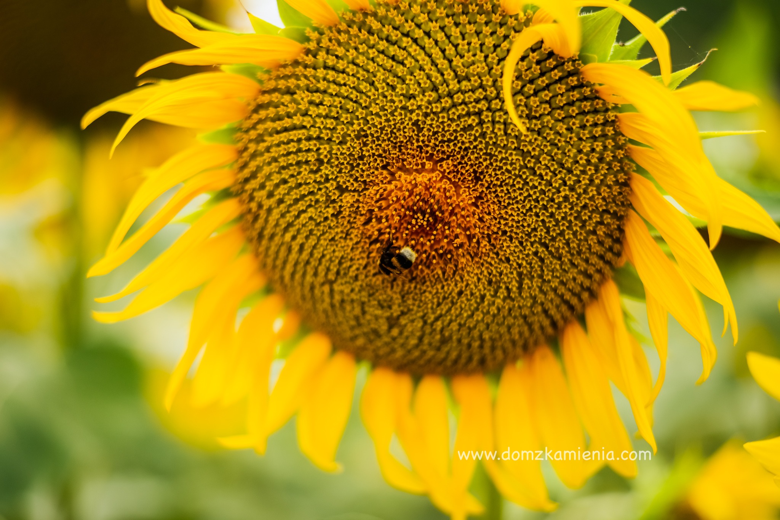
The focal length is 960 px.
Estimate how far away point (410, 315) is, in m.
0.43
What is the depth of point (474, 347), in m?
0.43
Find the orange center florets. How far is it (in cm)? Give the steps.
Position in the image: (427, 217)
Opposite edges: (365, 193), (490, 239)
Size in the image = sqrt((490 - 365)**2 + (239 - 193)**2) = 133 px
True size ~ 5.6 cm
Depth = focal length * true size / size in the image = 960 * 5.6 / 133 = 40.4 cm
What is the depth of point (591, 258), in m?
0.41
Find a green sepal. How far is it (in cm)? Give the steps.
Position in the image: (637, 41)
Opposite edges: (610, 60), (683, 7)
Size in the image = sqrt((683 - 610)**2 + (60 - 7)**2) = 90 px
True size ~ 3.5 cm
Depth = focal length * true size / size in the image = 960 * 3.5 / 90 = 37.3 cm
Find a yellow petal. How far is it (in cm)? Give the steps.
Position in the image: (663, 130)
Opposite edges: (608, 63), (721, 230)
Size in the image = sqrt((721 - 608)**2 + (230 - 63)**2) = 202 px
True size ~ 7.5 cm
Depth = focal length * true size / size in the image = 960 * 7.5 / 202 = 35.6 cm
